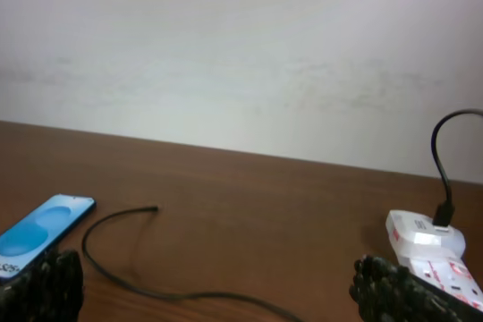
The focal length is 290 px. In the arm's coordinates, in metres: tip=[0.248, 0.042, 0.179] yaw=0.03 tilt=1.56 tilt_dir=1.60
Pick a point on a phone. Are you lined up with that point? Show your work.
Phone: pixel (4, 258)
Where the gripper would land if lowered straight down: below the image
Gap right in the image ≈ -0.252 m
Gap up in the image ≈ 0.183 m
Image right, in the arm's axes = (cos(yaw), sin(yaw)) = (cos(0.03), sin(0.03)) = (1.000, 0.030)
Image up, in the arm's axes = (-sin(yaw), cos(yaw)) = (-0.030, 1.000)
Move = gap right · image right + gap up · image up = -0.252 · (1.000, 0.030) + 0.183 · (-0.030, 1.000) = (-0.257, 0.175) m
Target = tip + move = (0.248, 0.042) + (-0.257, 0.175) = (-0.009, 0.217) m
Distance to move = √((-0.257)² + 0.175²) = 0.311 m
Lined up (within 0.02 m)? 0.311 ≥ 0.02, so no
